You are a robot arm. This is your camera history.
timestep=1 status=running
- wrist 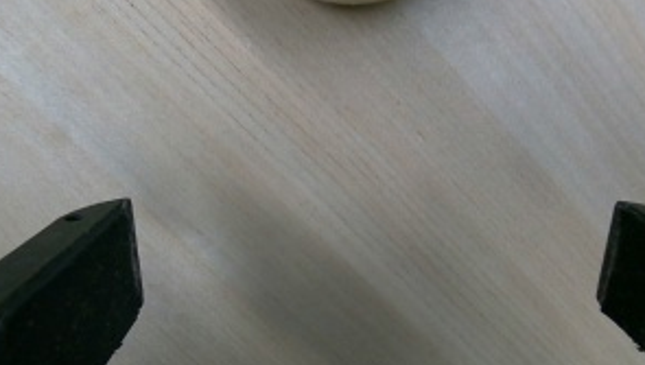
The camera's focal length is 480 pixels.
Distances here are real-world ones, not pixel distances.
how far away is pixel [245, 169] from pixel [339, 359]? Approximately 2.3 inches.
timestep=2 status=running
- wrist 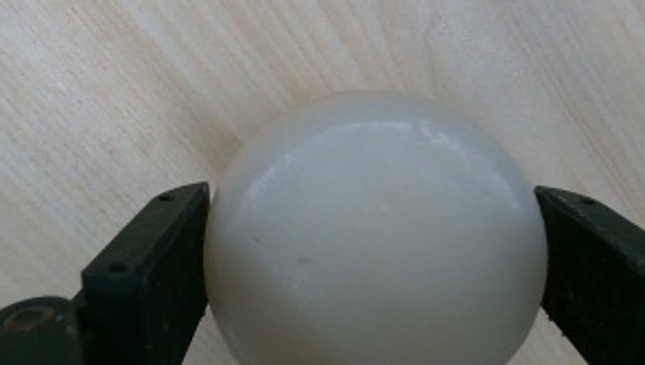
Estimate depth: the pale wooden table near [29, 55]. Approximately 4.8 inches.
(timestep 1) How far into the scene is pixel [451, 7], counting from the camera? Approximately 4.8 inches.
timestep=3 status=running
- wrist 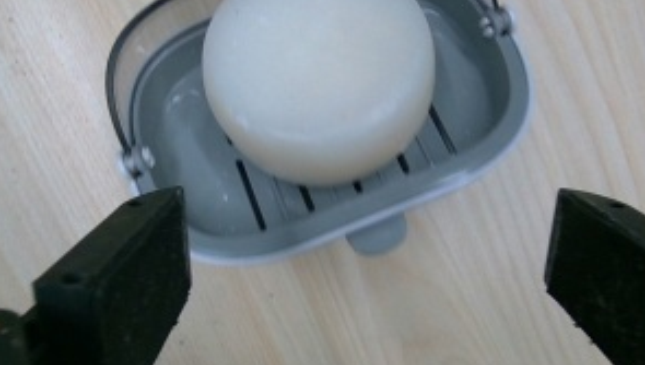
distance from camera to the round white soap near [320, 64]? Approximately 5.6 inches.
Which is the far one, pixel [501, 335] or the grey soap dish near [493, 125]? Pixel [501, 335].
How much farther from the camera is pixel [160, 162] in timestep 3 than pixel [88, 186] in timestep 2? 1.7 inches.
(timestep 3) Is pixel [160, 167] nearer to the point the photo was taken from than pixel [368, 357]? Yes.
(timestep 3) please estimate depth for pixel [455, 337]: Approximately 8.5 inches.
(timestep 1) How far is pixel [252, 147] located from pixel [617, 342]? Approximately 4.7 inches.
